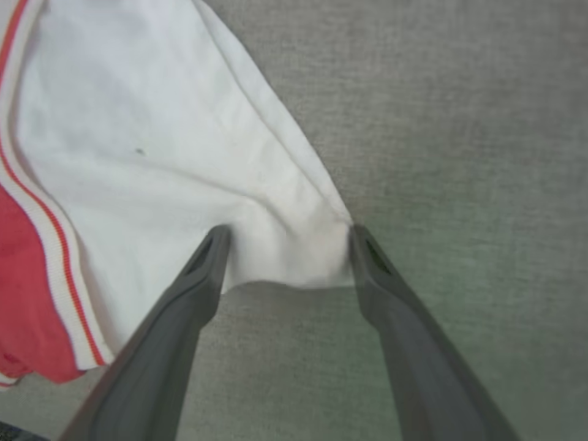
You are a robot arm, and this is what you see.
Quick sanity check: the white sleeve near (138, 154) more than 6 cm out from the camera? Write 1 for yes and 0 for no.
1
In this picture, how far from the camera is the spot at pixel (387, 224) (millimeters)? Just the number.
102
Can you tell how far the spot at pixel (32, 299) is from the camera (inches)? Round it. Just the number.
5
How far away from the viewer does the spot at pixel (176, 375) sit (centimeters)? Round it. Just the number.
7
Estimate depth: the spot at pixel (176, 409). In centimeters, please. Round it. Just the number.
7
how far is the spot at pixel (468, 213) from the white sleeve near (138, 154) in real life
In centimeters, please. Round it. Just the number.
12
